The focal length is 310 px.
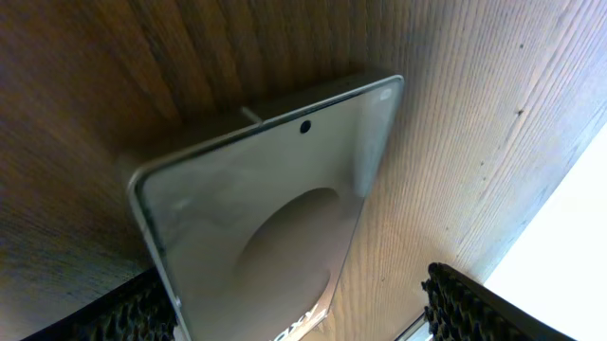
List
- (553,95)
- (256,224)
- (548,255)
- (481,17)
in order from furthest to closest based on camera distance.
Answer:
(548,255), (553,95), (481,17), (256,224)

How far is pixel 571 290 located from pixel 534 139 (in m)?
0.74

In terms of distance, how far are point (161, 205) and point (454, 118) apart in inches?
5.53

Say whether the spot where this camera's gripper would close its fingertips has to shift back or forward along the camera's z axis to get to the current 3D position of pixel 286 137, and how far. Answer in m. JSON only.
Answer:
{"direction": "back", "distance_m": 0.020}

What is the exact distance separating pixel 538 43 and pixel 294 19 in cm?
15.3

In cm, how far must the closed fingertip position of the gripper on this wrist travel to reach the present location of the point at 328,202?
2.8

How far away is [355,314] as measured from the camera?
0.27 m

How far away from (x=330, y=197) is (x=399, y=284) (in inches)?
9.18

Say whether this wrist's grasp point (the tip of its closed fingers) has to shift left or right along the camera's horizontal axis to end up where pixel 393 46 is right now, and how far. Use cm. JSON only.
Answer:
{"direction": "right", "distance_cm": 2.8}

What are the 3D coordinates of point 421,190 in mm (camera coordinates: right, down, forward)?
(69, 12, 184)

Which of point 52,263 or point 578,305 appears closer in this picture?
point 52,263

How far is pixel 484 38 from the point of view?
124 mm

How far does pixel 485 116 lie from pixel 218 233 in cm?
16.3

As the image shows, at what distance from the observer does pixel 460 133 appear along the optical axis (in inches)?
6.58

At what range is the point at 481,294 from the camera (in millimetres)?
72

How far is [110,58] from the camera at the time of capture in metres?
0.06

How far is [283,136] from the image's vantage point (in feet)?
0.24

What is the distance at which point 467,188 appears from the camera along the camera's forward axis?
23.8cm

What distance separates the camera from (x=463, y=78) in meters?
0.13

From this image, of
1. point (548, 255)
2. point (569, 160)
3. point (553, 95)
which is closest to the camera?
point (553, 95)

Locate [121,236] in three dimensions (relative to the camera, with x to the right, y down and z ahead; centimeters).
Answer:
(-4.8, 1.7, 8.0)

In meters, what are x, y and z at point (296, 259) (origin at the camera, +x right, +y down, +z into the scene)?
(-0.004, 0.034, 0.118)

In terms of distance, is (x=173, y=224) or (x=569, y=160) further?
(x=569, y=160)

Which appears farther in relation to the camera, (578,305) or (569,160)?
(578,305)

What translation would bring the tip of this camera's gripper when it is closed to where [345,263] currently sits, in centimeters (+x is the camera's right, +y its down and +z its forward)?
(2.4, 2.1, 8.6)

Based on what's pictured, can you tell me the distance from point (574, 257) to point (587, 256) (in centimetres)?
3.2

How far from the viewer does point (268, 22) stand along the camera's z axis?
0.224ft
